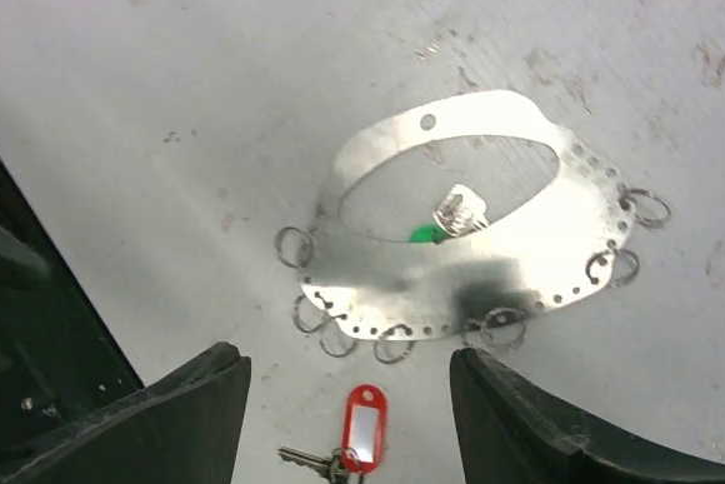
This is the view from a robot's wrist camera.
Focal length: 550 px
**Identify whether the silver key at (460, 211) is left or right of the gripper in the image.**
Aligning the TCP with the silver key at (460, 211) requires a shift to the right.

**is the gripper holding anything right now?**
no, its jaws are open and don't seem to be holding anything.

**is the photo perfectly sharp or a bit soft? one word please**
soft

**Give the straight-line distance between the red tag at (364, 428) and the tool tip.**
The separation between the fingertips and the red tag at (364, 428) measures 163 millimeters.

**Can you see if the green tag at (416, 233) is left of the fingertips? Return a boolean.**
False

**Forward distance along the gripper's axis, fingertips to the silver key at (460, 211)?**
Measured along the approach axis, the fingertips are short of the silver key at (460, 211) by 128 millimeters.

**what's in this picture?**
a shiny metal plate with a big oval opening and small rings along its edge lies on a scuffed pale surface, with keys, a red tag and something green nearby, and dark gripper jaws at the bottom.

